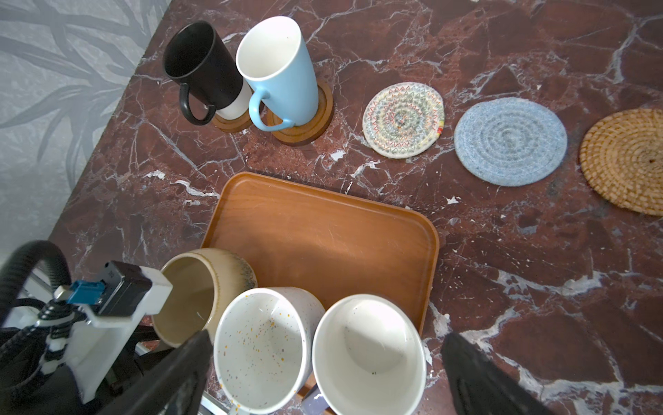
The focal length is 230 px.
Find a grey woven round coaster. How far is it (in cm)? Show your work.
Location: (509, 134)
Endpoints: (510, 97), (510, 186)
Size in pixels = 186 - 97 = 89 px
True size ≈ 10.5 cm
Distance from the camera = focal length * true size / size in pixels = 230 * 10.5 / 89 = 27.1 cm
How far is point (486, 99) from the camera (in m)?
0.294
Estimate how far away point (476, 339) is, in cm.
23.6
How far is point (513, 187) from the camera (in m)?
0.261
